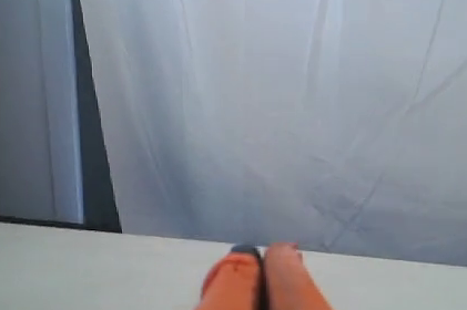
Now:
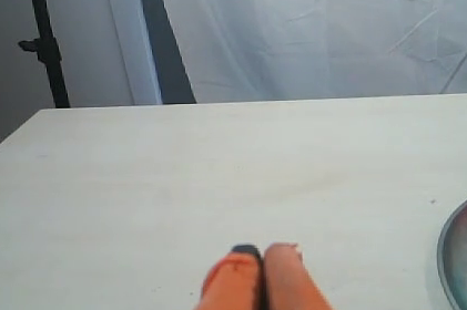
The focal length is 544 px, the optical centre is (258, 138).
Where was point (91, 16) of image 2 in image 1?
[30, 118]
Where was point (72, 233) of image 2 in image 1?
out of view
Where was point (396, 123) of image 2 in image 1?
hidden
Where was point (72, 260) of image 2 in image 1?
out of view
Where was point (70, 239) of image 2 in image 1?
out of view
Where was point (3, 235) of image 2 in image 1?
out of view
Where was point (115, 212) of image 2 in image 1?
out of view
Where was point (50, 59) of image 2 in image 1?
out of view
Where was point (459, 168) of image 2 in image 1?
out of view
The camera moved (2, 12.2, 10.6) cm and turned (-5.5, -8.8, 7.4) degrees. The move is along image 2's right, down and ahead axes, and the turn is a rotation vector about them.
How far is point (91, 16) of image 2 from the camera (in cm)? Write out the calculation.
Match in image 1: (30, 118)
Lens distortion: small
Corrected for the turn = (30, 118) rotated by (5.5, 8.8, -7.4) degrees = (118, 91)
Parallax in y = 91 - 16 = 75 px
Pixels from centre = 91 - 138 = -47 px
Depth = (focal length × move down - pixels from centre × move ahead) / parallax = (544 × 12.2 - (-47) × 10.6) / 75 = (6636.8 - (-498.2)) / 75 = 7135 / 75 = 95.1 cm
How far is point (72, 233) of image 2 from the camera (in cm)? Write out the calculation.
Match in image 1: out of view, so can't triangulate
Depth ≈ 48.0 cm
